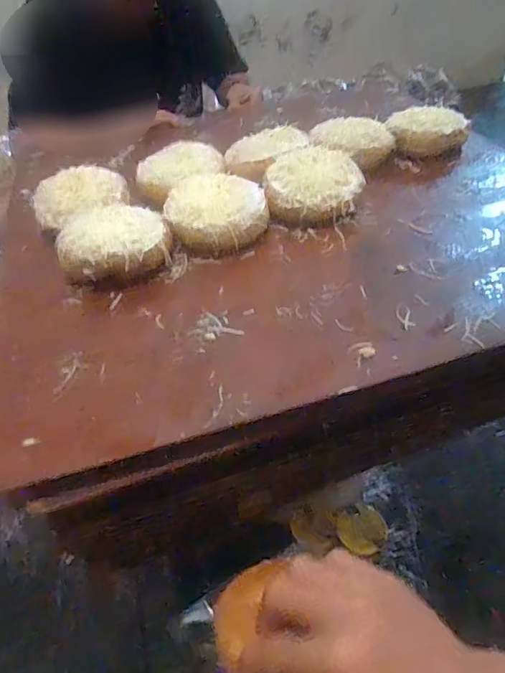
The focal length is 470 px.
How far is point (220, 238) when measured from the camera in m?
0.43

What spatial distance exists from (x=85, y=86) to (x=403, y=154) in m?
0.71

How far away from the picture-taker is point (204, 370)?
0.34 metres

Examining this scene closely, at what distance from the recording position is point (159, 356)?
0.35 metres

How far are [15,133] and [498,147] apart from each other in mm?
2299

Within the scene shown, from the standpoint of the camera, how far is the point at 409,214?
47.0 cm

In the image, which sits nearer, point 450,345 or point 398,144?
point 450,345

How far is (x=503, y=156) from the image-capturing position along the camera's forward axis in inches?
93.52

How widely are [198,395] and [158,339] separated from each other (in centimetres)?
6.8

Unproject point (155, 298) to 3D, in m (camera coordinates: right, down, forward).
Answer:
(-0.083, -0.032, 0.406)

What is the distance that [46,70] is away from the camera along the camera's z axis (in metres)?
0.92

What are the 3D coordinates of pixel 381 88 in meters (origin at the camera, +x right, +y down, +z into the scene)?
(0.500, -0.958, 1.836)

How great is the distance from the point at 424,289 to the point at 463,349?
0.230 ft

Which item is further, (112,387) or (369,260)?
(369,260)

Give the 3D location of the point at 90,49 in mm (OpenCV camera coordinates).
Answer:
(-319, -563, 933)

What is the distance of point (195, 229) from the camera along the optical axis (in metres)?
0.43

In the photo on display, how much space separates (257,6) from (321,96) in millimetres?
439

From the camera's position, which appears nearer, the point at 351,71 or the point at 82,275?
the point at 82,275

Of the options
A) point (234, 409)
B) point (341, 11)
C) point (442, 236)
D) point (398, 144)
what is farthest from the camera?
point (341, 11)

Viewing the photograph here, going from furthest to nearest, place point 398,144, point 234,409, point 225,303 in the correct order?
point 398,144, point 225,303, point 234,409

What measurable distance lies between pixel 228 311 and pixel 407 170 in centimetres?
30.3

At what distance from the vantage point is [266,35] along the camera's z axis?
1.95 m

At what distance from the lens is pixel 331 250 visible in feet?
1.43
